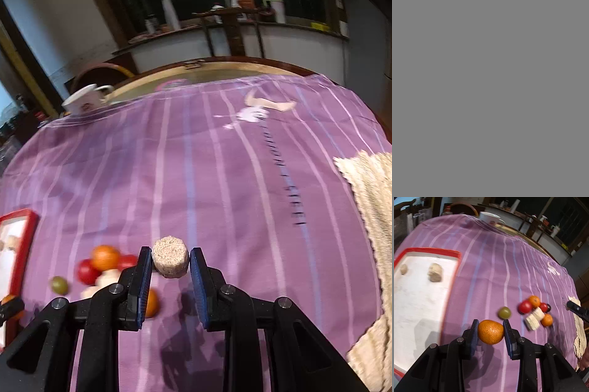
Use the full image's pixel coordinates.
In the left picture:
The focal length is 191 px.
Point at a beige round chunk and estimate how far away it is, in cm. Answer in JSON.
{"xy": [171, 261], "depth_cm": 11.1}
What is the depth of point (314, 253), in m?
0.15
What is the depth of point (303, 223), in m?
0.17
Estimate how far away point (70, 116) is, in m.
0.43
